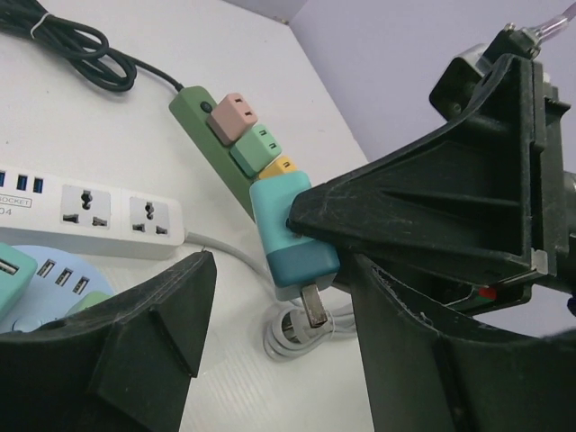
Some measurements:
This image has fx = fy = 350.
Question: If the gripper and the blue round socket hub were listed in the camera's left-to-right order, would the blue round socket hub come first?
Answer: yes

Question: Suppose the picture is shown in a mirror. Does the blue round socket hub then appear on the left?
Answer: no

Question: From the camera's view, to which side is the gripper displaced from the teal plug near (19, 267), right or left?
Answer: right

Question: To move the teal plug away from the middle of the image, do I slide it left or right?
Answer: left

